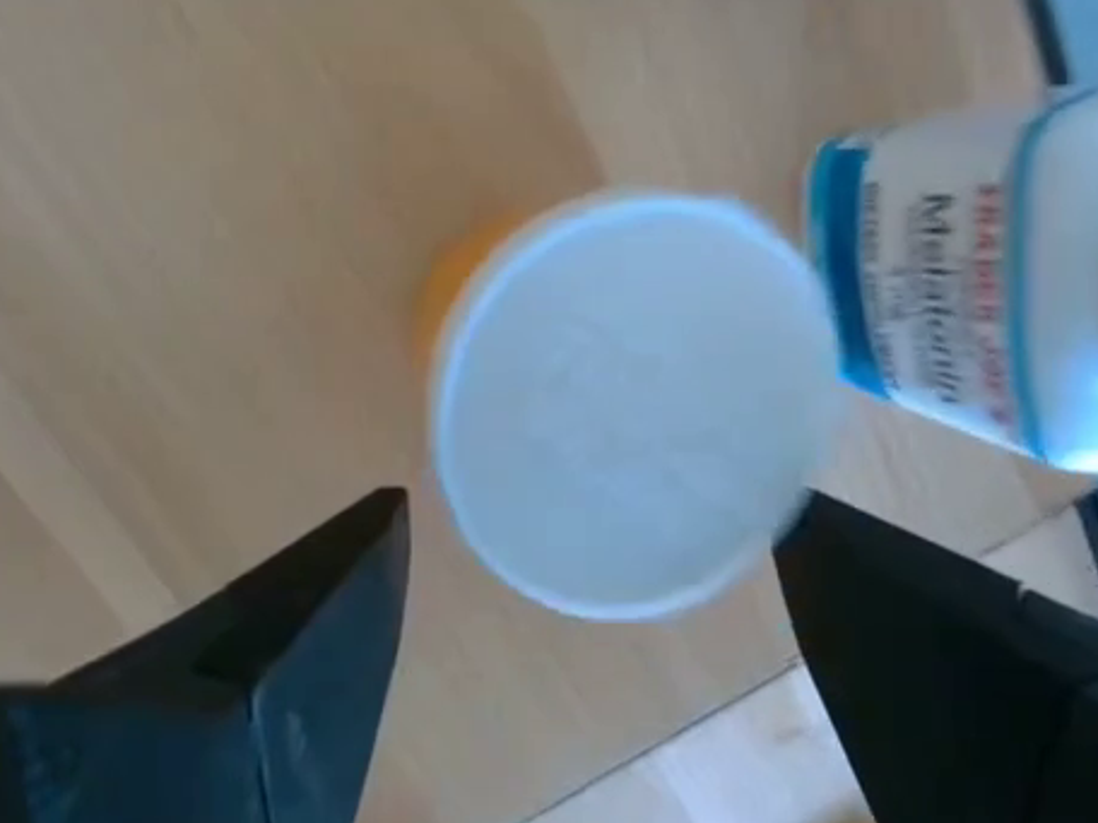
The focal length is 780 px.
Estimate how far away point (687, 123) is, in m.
0.14
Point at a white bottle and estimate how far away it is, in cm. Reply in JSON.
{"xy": [1046, 241], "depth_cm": 9.5}
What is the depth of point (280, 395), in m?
0.14
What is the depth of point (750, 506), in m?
0.08
